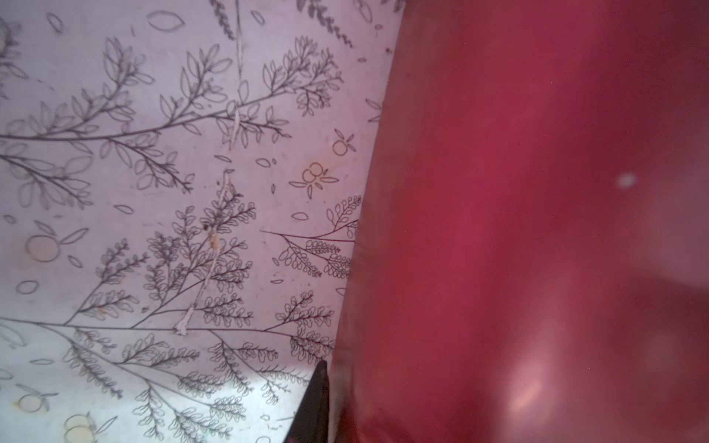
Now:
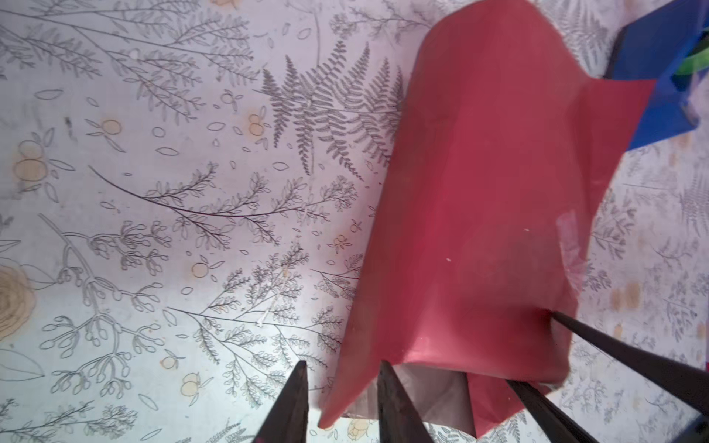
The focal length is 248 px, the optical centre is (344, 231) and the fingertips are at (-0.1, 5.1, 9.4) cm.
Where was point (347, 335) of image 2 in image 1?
[342, 334]
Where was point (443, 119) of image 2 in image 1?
out of view
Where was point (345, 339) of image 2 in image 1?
[339, 340]
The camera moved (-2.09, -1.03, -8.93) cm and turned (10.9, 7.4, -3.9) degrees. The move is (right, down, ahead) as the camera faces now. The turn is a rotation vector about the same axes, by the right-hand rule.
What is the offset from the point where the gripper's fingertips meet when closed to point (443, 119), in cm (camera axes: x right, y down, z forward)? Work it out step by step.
In image 1: out of view, so can't triangulate
Estimated depth: about 14.0 cm
Right of the camera: about 5.6 cm
Down from the camera: about -6.0 cm
From the fingertips = (right, down, depth) - fingertips = (5.6, -6.0, 14.0) - (-0.1, 5.1, 9.4) = (5.7, -11.1, 4.6) cm
Between the fingers? no
